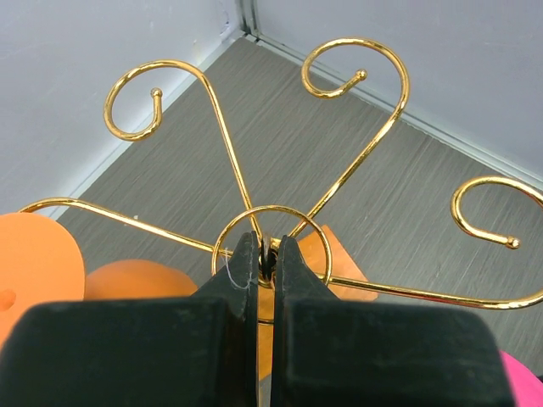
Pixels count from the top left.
- The surface at (278, 30) — depth?
- 652 mm.
- The surface at (490, 247) and the surface at (379, 99): which of them is farther from the lens?
- The surface at (379, 99).
- Camera-to-surface at (105, 71) range?
- 493 mm.
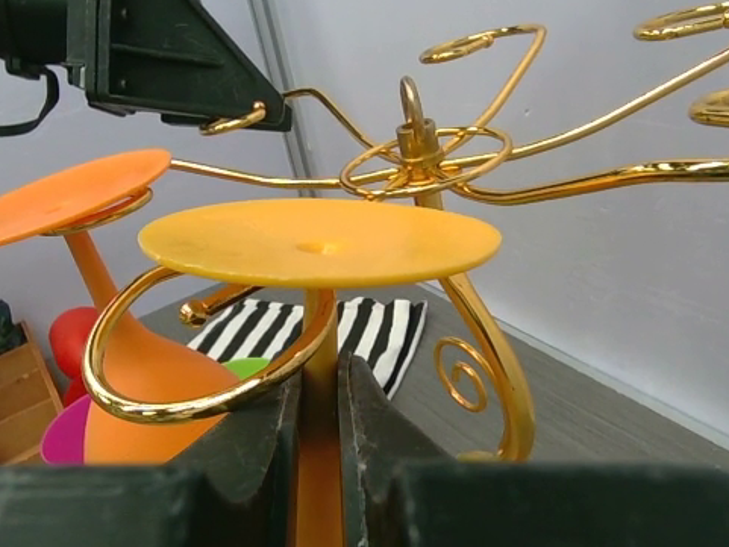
- The surface at (711, 537) — depth?
- 32 mm.
- The surface at (584, 200) and the surface at (685, 23): which of them is farther from the lens?
- The surface at (584, 200).
- Camera-to-surface at (291, 165) range?
- 980 mm.
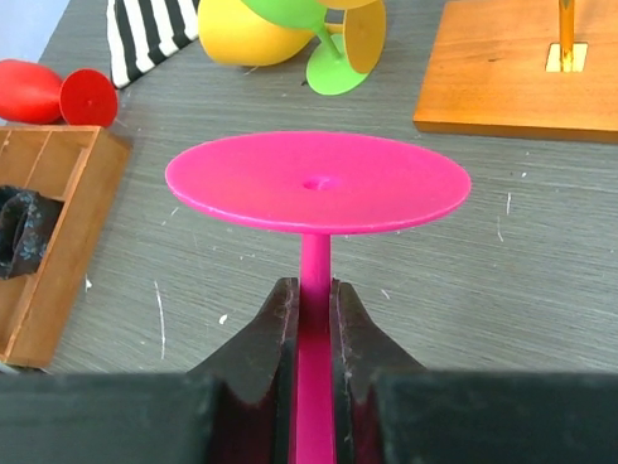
- The surface at (527, 179) — depth?
- 361 mm.
- The surface at (478, 133) and the surface at (551, 280): which of them is farther from the lens?
- The surface at (478, 133).
- Camera-to-surface at (352, 17) range?
- 409 mm.
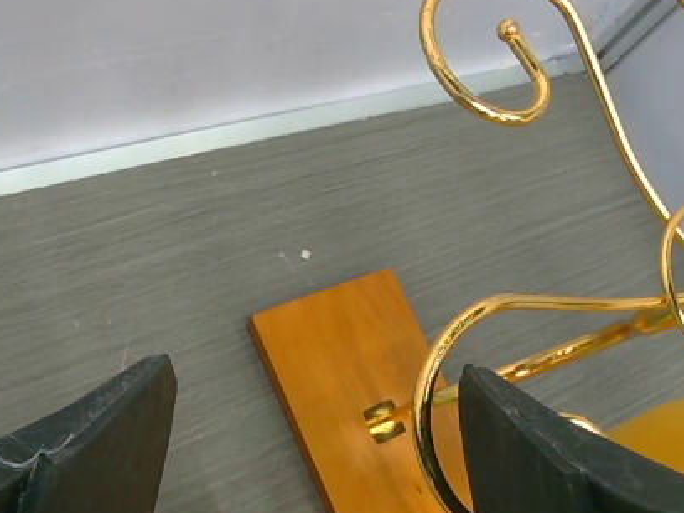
- The surface at (409, 376) — depth?
- 484 mm.
- The surface at (292, 114) and the surface at (178, 510): which of them is farther from the lens?
- The surface at (292, 114).
- Camera-to-surface at (91, 213) range?
- 474 mm.
